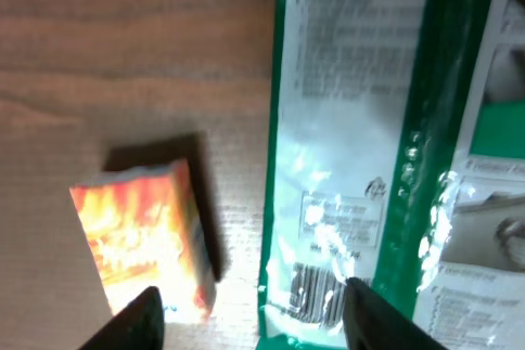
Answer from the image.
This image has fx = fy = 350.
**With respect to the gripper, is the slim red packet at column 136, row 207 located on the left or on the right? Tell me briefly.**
Going by the photo, left.

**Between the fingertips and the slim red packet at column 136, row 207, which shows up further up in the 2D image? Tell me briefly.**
The slim red packet at column 136, row 207 is further up in the 2D image.

